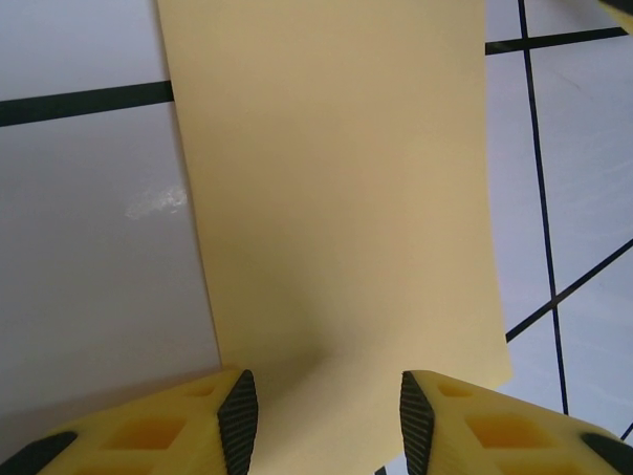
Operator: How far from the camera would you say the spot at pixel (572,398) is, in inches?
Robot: 7.1 in
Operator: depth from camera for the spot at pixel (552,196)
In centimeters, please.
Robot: 16.1 cm
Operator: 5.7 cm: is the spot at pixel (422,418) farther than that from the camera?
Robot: yes
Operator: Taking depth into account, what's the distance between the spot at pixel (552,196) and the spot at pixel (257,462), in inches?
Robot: 5.6 in
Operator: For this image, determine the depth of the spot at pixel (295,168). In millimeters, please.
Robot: 98 mm
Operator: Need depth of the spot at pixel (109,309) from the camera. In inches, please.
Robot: 3.1 in
